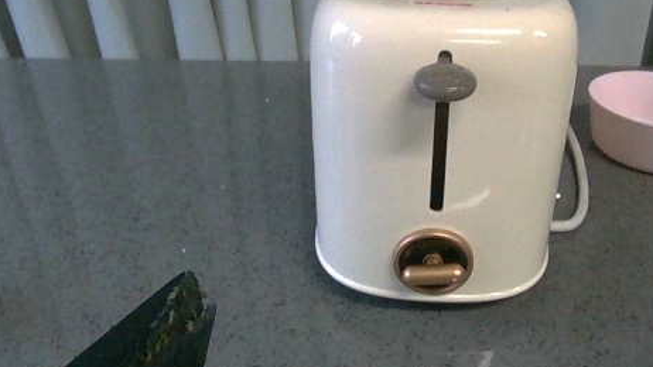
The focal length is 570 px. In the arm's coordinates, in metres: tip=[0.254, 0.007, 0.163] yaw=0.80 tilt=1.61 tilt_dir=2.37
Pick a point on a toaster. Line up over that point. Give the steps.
Toaster: at (445, 139)
Going straight down, the gripper lands: below the picture
Offset right in the picture ≈ 0.022 m
Offset up in the picture ≈ 0.141 m
Picture right, in the arm's axes = (cos(yaw), sin(yaw)) = (cos(0.80), sin(0.80)) = (0.697, 0.717)
Picture up, in the arm's axes = (-sin(yaw), cos(yaw)) = (-0.717, 0.697)
Move = offset right × picture right + offset up × picture up = 0.022 × (0.697, 0.717) + 0.141 × (-0.717, 0.697) = (-0.086, 0.114) m
Goal = tip + move = (0.254, 0.007) + (-0.086, 0.114) = (0.168, 0.121) m
Length of the move = √((-0.086)² + 0.114²) = 0.143 m
Lined up to begin with (within 0.02 m)? 0.143 ≥ 0.02, so no
